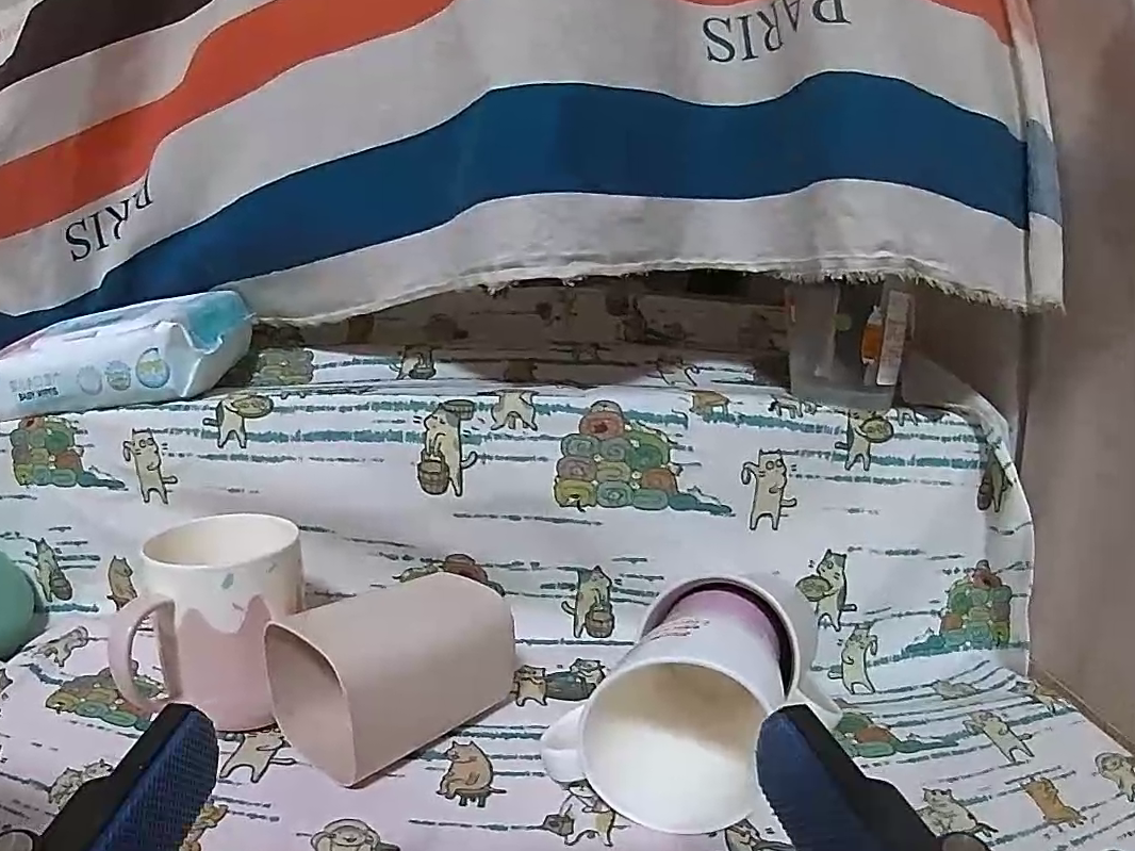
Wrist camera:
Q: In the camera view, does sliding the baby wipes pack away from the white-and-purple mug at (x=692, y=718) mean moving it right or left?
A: left
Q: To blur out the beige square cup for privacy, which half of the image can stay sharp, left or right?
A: right
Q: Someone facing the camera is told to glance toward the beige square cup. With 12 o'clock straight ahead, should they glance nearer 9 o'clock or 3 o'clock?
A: 3 o'clock
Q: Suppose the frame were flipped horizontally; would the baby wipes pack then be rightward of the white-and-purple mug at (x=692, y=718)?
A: yes
